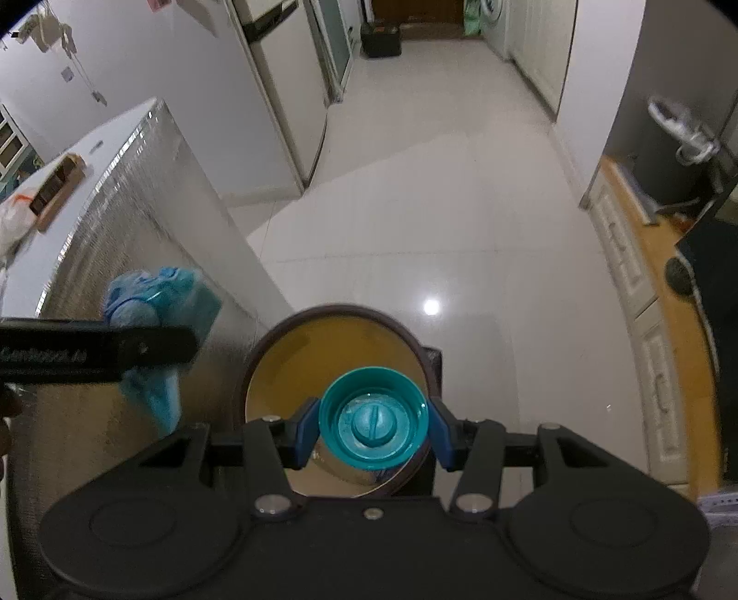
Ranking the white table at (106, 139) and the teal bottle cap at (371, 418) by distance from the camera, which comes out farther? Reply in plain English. Checking the white table at (106, 139) against the teal bottle cap at (371, 418), the farther from the camera turns out to be the white table.
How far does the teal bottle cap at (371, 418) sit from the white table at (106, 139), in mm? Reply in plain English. The straight-line distance between the white table at (106, 139) and the teal bottle cap at (371, 418) is 519 mm.
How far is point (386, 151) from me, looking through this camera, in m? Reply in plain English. The distance between the lens and point (386, 151) is 1.311 m.
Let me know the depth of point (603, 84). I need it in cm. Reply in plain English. Point (603, 84) has a depth from the camera of 71.8 cm.
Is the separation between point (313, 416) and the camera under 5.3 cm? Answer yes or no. no
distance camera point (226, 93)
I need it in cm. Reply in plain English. From the viewpoint of this photo, point (226, 93) is 81.4 cm away.
